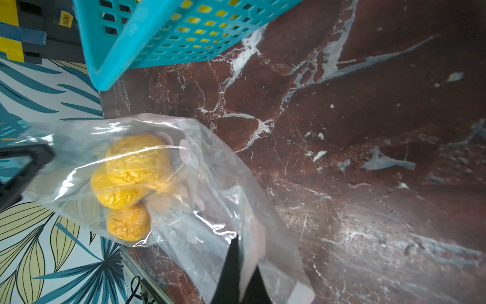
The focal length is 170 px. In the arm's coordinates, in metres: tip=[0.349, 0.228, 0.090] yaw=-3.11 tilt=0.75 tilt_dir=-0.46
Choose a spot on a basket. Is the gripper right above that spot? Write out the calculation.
Basket: pixel (147, 33)
Spot straight below the gripper: (295, 200)
Gap right in the image: about -0.027 m
Gap up in the image: about 0.101 m
Image right, in the arm's axes = (cos(yaw), sin(yaw)) = (cos(-3.11), sin(-3.11)) = (-1.000, -0.032)
Image up, in the arm's axes = (-sin(yaw), cos(yaw)) = (0.032, -1.000)
Move = gap right * image right + gap up * image up = -0.027 * (-1.000, -0.032) + 0.101 * (0.032, -1.000) = (0.030, -0.100) m
Goal = tip + move = (0.349, 0.228) + (0.030, -0.100) = (0.379, 0.128) m
Length of the move = sqrt(0.030^2 + (-0.100)^2) = 0.104 m
Lined up (within 0.02 m)? 0.104 >= 0.02, so no
